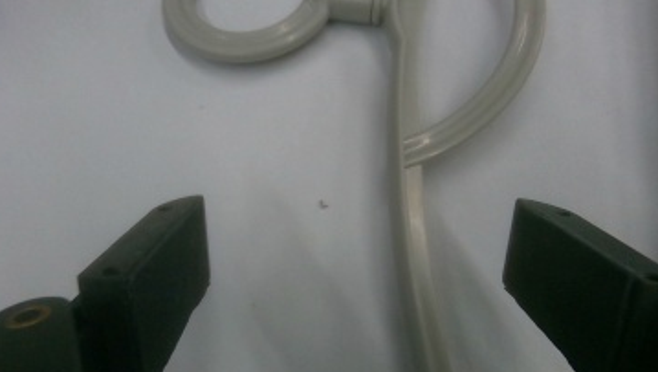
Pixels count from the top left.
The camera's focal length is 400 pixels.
Input: How far does the camera sit from the surface at (466,55)?
Output: 14.6 cm
Input: Could you work out the distance between the surface at (620,213) and the hook at (244,41)?
Output: 13.6 cm
Input: At what distance from the camera does the surface at (68,286) appear?
Output: 11.7 cm
Input: Estimate how far the surface at (358,2) lies from the surface at (490,233) in the physical scene.
Output: 9.1 cm
Input: How far away from the viewer does the hook at (244,41) sit?
Output: 14.0 cm
Input: What's the range from the camera to the surface at (620,213)?
Output: 12.6 cm
Input: What is the depth value of the surface at (451,74)?
Output: 14.3 cm
Input: Now find how far the surface at (68,286) is from the surface at (466,55).
Output: 15.3 cm
